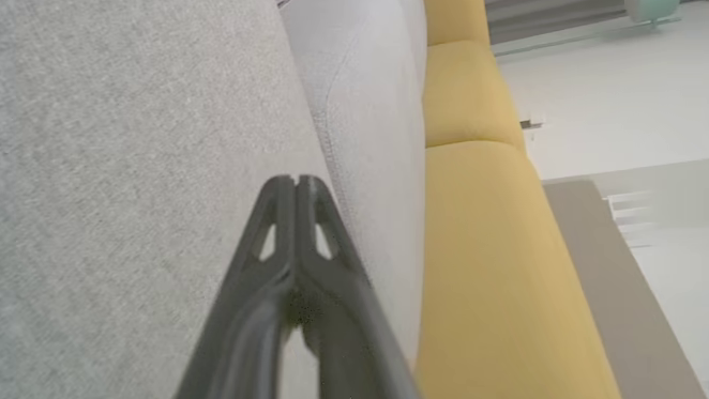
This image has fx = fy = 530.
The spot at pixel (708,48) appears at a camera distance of 107.1 inches.
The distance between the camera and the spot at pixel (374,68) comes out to 35.4 inches.
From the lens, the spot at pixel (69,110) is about 6.4 inches away.
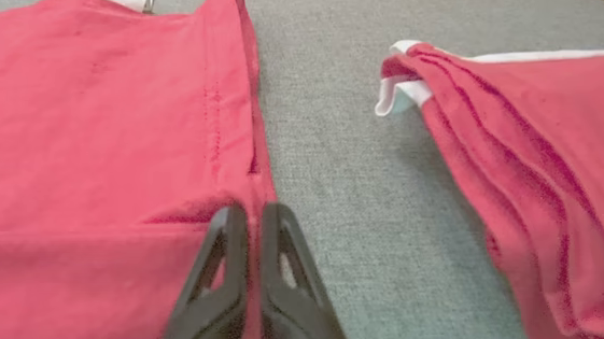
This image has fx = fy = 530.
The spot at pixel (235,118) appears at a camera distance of 7.2 inches.
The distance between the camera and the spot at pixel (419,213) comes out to 6.8 inches.
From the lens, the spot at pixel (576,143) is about 5.3 inches away.
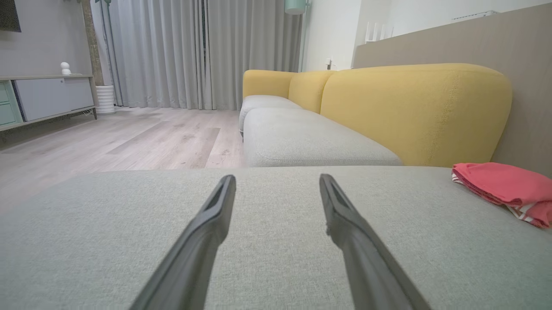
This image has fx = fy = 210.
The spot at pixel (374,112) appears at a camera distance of 39.3 inches.
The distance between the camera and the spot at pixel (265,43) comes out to 132.3 inches.
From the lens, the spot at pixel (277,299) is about 7.7 inches away.
